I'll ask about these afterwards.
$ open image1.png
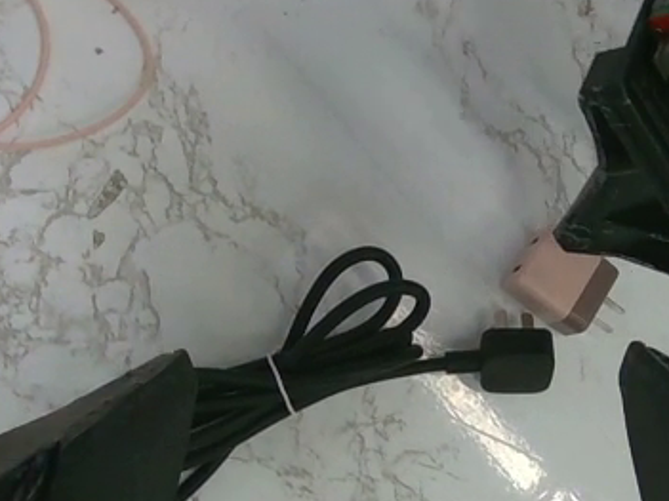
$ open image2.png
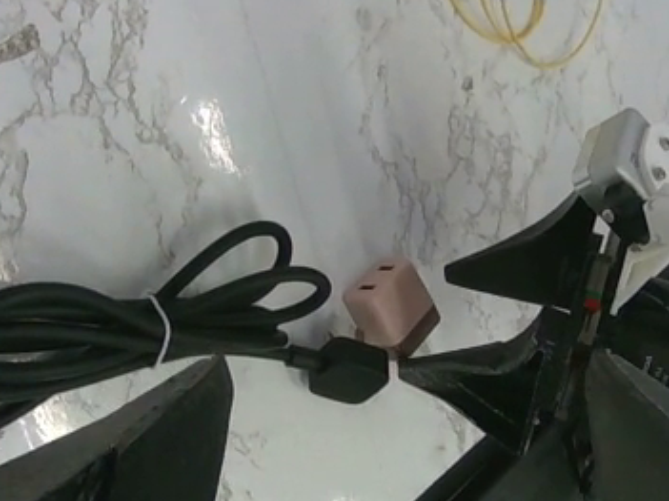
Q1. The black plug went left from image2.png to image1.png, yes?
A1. no

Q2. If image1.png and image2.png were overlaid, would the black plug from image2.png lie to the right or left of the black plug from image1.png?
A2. left

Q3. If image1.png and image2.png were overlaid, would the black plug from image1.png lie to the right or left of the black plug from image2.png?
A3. right

